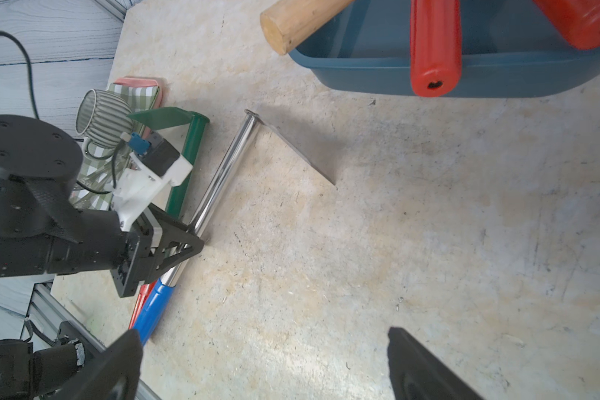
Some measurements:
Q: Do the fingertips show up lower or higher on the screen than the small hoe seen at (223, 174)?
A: lower
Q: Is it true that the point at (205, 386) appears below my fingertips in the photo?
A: yes
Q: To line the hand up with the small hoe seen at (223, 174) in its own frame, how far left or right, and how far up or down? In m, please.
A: 0.059 left and 0.042 down
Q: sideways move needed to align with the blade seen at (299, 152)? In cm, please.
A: 3.6 right
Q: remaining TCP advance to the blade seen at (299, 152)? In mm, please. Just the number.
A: 215
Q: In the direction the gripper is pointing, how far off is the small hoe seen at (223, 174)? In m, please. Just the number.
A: 0.238
